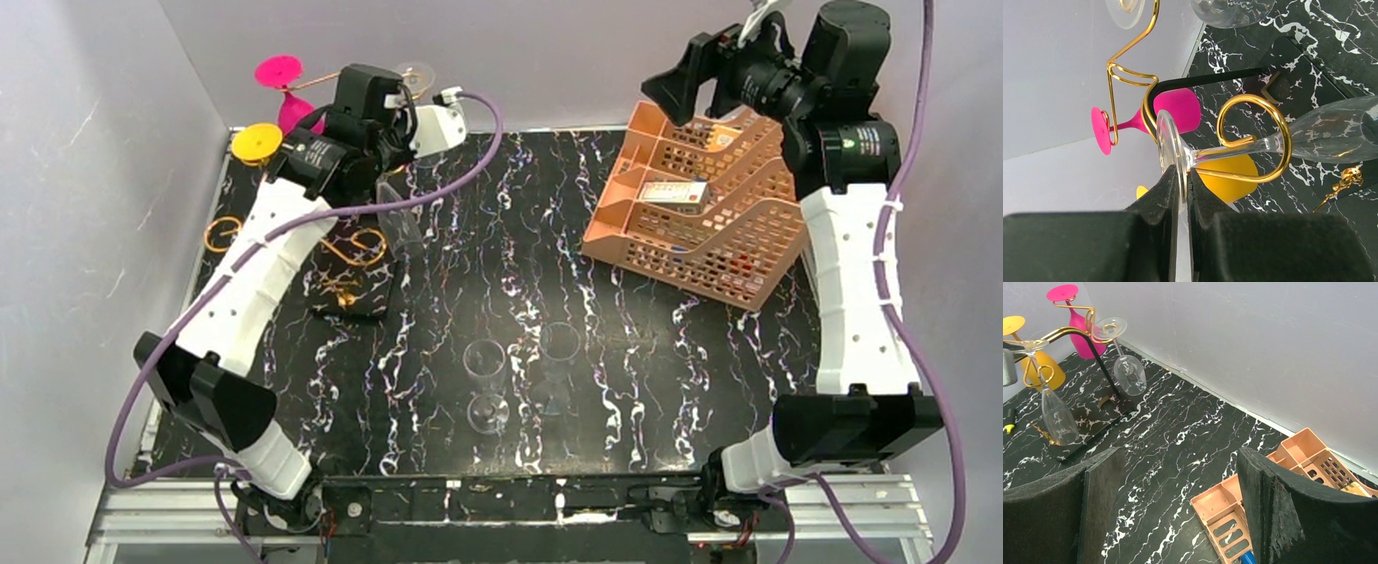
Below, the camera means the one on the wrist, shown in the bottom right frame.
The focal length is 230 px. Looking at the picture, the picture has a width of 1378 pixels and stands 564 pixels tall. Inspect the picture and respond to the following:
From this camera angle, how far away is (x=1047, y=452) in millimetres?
654

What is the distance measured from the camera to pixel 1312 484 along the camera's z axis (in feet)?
0.279

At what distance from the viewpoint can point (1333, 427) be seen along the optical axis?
565 millimetres

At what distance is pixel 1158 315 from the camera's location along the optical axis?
26.88 inches

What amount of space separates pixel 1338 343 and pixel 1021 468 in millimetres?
819

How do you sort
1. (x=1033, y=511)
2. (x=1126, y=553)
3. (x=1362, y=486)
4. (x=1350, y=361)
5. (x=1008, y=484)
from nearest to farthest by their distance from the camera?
(x=1033, y=511)
(x=1350, y=361)
(x=1362, y=486)
(x=1126, y=553)
(x=1008, y=484)

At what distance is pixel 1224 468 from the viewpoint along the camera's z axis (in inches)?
23.64

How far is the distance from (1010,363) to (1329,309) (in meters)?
0.488

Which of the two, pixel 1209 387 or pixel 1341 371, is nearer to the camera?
pixel 1341 371

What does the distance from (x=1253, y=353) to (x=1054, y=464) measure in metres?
0.605

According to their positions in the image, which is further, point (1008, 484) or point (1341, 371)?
point (1008, 484)

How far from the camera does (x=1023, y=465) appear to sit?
0.636 metres

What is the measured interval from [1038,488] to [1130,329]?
2.785 feet

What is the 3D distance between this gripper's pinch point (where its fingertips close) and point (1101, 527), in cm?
6.1

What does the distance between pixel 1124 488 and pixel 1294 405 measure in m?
0.487

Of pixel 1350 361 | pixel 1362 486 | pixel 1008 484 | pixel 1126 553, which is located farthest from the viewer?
pixel 1008 484

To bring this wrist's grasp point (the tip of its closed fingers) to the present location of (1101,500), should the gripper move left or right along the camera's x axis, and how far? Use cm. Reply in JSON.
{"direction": "left", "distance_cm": 3.7}

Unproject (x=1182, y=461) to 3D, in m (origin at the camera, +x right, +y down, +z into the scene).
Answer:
(-0.022, 0.095, 0.617)

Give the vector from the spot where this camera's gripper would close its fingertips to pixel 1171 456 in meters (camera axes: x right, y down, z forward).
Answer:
(-0.045, 0.069, 0.476)

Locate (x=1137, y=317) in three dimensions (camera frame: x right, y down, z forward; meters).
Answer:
(-0.178, -0.354, 0.752)

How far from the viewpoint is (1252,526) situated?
0.393 ft

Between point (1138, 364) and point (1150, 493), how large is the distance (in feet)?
1.027

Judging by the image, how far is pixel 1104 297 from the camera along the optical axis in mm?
790

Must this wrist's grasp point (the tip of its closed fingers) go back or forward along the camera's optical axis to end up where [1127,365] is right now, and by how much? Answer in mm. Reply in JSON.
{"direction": "forward", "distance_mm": 372}

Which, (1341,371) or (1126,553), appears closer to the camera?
(1341,371)

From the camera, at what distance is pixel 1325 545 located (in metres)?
0.061

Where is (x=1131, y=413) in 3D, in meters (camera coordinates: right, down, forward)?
(-0.182, -0.034, 0.707)
